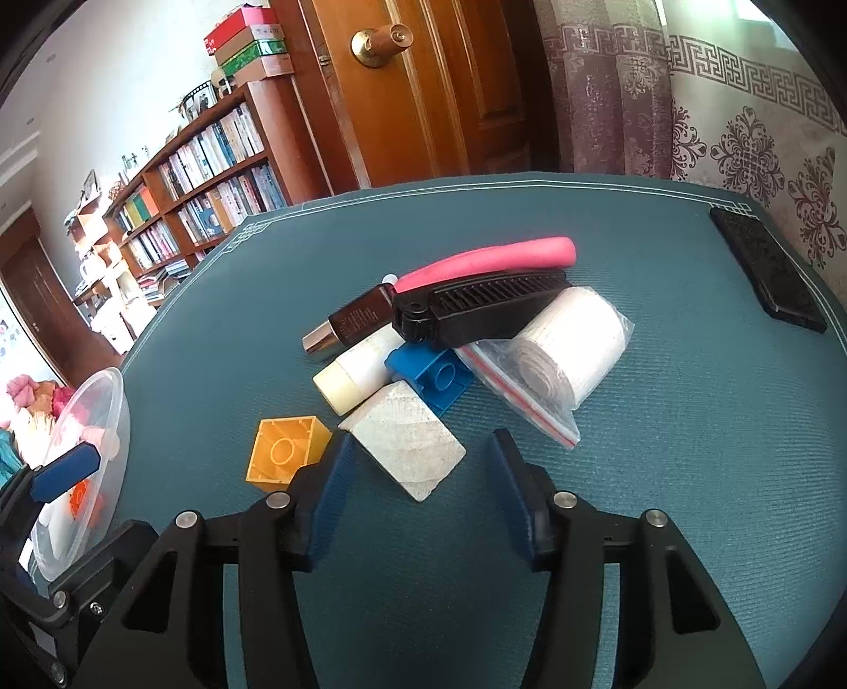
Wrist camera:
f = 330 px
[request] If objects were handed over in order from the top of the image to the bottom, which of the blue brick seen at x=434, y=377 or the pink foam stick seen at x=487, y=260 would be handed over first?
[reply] the pink foam stick
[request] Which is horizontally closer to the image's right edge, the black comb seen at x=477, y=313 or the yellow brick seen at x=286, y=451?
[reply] the black comb
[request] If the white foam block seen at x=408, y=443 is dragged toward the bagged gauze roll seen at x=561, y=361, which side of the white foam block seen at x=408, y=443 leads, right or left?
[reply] right
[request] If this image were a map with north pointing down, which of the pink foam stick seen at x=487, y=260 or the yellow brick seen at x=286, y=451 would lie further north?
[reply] the yellow brick
